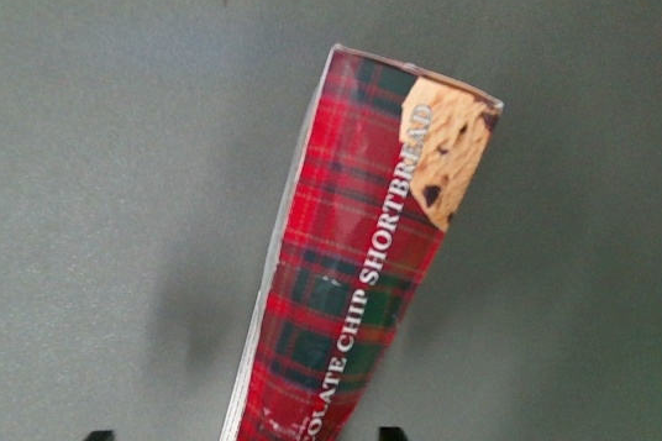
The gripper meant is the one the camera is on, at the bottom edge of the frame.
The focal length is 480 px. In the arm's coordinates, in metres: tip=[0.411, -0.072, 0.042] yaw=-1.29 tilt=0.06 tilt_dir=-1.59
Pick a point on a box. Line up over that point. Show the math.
Box: pixel (342, 335)
Spot straight below the gripper: (243, 432)
Offset right in the image: about 0.029 m
Offset up in the image: about 0.042 m
Image right, in the arm's axes = (cos(yaw), sin(yaw)) = (cos(-1.29), sin(-1.29)) = (0.277, -0.961)
Image up, in the arm's axes = (-sin(yaw), cos(yaw)) = (0.961, 0.277)
Move = offset right * image right + offset up * image up = 0.029 * (0.277, -0.961) + 0.042 * (0.961, 0.277) = (0.048, -0.016) m
New position = tip + move = (0.411, -0.072) + (0.048, -0.016) = (0.459, -0.088) m
Length of the move = sqrt(0.048^2 + (-0.016)^2) = 0.051 m
Lined up to begin with (within 0.02 m)? 0.051 >= 0.02, so no
